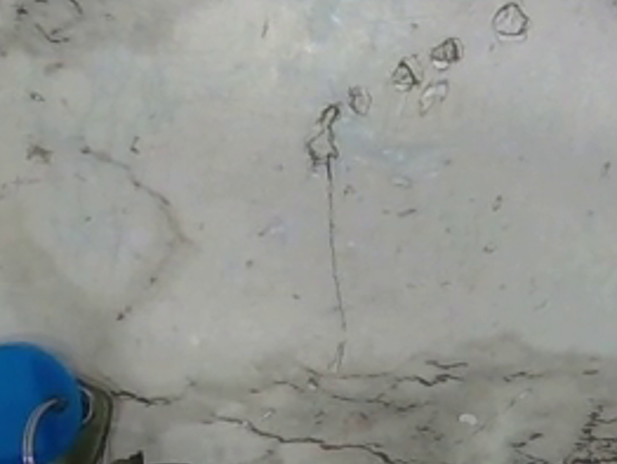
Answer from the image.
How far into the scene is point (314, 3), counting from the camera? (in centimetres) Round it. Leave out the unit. 15
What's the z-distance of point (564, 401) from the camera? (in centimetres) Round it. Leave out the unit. 18
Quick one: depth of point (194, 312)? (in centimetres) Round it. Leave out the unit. 15
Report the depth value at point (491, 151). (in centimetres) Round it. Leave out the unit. 16
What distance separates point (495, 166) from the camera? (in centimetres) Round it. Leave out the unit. 17
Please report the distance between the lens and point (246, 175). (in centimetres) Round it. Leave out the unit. 15
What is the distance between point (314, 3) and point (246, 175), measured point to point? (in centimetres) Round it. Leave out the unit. 3
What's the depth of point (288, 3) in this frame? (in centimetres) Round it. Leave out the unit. 15
